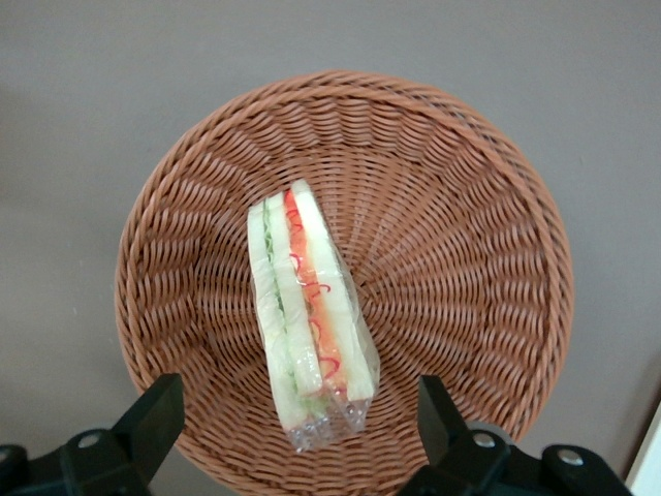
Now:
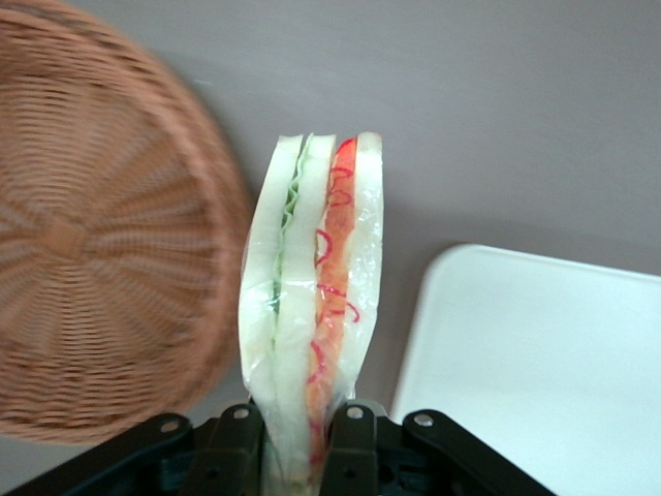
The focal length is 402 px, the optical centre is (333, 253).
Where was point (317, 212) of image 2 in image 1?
moved
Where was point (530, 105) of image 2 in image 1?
out of view
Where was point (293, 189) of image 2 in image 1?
moved
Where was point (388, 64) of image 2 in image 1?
out of view
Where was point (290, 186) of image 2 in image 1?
moved
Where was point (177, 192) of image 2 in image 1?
[460, 267]
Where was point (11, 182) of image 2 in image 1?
hidden
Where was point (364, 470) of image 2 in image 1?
on the gripper
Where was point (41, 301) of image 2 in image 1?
hidden
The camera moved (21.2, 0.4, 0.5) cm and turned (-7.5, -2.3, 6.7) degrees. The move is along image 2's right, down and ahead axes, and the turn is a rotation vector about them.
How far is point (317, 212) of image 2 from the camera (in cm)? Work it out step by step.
Same point in image 1: it moved, so can't triangulate
Depth ≈ 13.4 cm
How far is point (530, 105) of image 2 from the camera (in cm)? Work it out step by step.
Same point in image 1: out of view, so can't triangulate
Depth ≈ 27.4 cm
